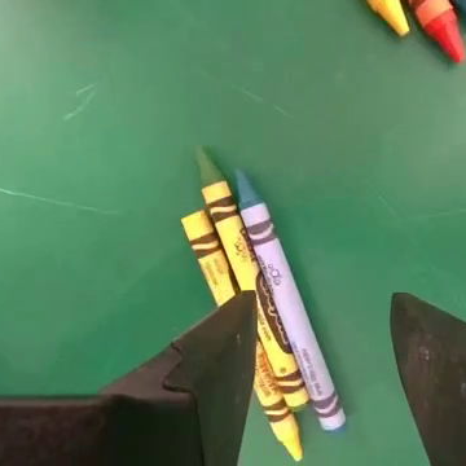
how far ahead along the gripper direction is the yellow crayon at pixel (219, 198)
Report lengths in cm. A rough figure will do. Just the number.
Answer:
3
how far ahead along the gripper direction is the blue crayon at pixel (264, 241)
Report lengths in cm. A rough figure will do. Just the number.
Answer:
3
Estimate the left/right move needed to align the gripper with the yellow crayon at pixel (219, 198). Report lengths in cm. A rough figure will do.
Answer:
left by 3
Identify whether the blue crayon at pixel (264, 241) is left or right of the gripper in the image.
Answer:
left
